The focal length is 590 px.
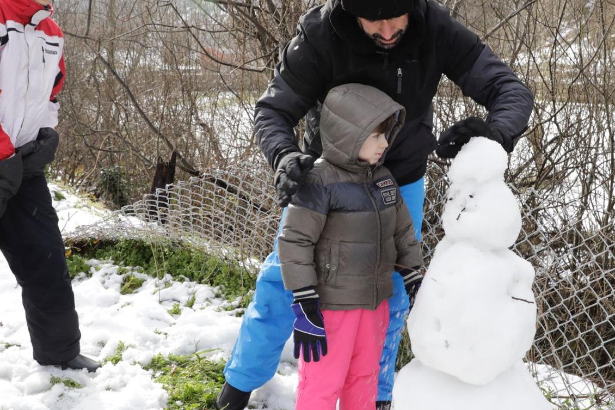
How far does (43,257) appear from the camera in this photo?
2.83m

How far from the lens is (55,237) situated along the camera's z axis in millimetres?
2882

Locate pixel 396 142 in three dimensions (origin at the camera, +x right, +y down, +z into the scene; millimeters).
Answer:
(353, -247, 2304)

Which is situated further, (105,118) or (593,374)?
(105,118)

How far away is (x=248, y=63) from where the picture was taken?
14.2 ft

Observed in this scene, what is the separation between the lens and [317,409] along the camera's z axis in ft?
7.22

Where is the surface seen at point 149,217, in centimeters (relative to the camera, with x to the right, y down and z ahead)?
(-119, 9, 468)

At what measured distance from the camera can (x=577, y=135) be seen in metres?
3.55

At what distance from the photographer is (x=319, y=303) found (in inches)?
82.1

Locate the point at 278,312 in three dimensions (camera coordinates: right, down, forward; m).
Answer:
(-0.11, 0.44, 2.46)

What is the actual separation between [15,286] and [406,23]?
3.01 m

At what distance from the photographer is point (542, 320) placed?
2.93 m

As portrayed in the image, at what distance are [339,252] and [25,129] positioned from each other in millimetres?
1492

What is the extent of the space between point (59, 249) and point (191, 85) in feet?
11.8

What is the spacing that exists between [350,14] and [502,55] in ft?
7.25

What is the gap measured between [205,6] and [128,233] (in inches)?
69.0

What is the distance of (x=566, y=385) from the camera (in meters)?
2.52

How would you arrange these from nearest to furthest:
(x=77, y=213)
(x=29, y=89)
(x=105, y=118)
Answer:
(x=29, y=89) < (x=77, y=213) < (x=105, y=118)

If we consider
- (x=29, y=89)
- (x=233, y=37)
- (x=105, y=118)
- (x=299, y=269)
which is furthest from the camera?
(x=105, y=118)

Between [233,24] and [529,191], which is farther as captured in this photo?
[233,24]

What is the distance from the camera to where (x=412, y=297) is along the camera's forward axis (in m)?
2.37

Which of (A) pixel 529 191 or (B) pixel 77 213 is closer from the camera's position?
(A) pixel 529 191

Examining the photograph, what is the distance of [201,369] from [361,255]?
129cm
